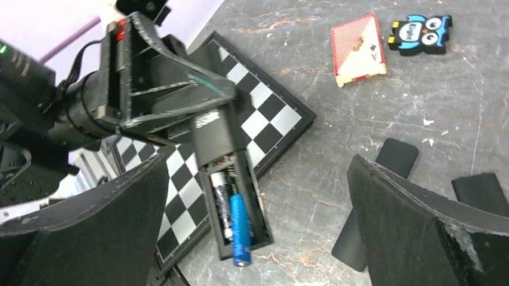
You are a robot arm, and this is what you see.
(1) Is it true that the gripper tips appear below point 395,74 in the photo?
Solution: yes
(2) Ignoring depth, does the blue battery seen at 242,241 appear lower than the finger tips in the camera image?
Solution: yes
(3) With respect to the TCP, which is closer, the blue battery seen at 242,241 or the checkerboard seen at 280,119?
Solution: the blue battery
